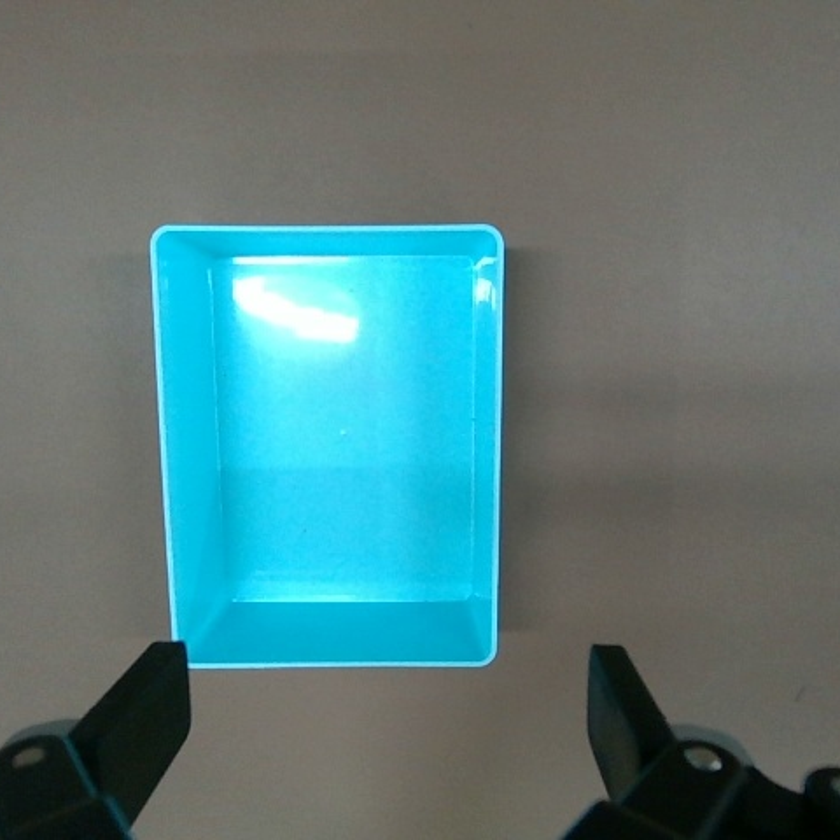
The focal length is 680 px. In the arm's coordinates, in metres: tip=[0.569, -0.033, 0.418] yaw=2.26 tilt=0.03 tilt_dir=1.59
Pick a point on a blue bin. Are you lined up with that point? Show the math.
Blue bin: pixel (328, 445)
Going straight down, the gripper lands at: (409, 449)
Offset right in the picture ≈ -0.070 m
Offset up in the picture ≈ 0.005 m
Picture right, in the arm's axes = (cos(yaw), sin(yaw)) = (cos(2.26), sin(2.26)) = (-0.636, 0.772)
Picture up, in the arm's axes = (-sin(yaw), cos(yaw)) = (-0.772, -0.636)
Move = offset right × picture right + offset up × picture up = -0.070 × (-0.636, 0.772) + 0.005 × (-0.772, -0.636) = (0.041, -0.057) m
Goal = tip + move = (0.569, -0.033) + (0.041, -0.057) = (0.610, -0.090) m
Length of the move = √(0.041² + (-0.057)²) = 0.070 m
Lined up (within 0.02 m)? 0.070 ≥ 0.02, so no
